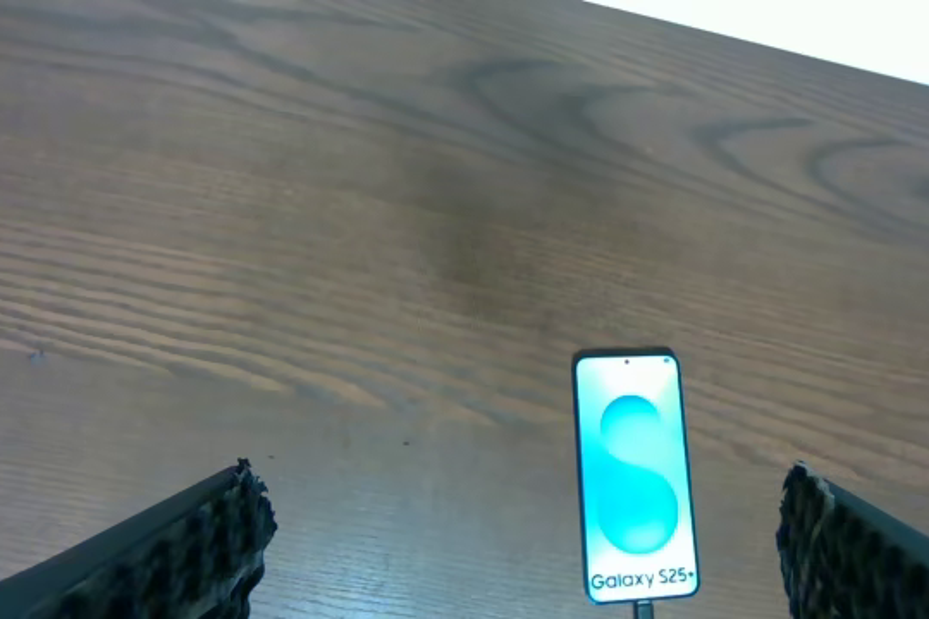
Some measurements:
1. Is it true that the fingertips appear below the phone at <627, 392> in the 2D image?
Yes.
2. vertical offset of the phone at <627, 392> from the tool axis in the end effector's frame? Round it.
Down 6 inches.
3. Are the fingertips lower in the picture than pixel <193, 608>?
No.
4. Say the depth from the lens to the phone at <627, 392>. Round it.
15 inches.
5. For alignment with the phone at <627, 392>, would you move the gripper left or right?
Right.
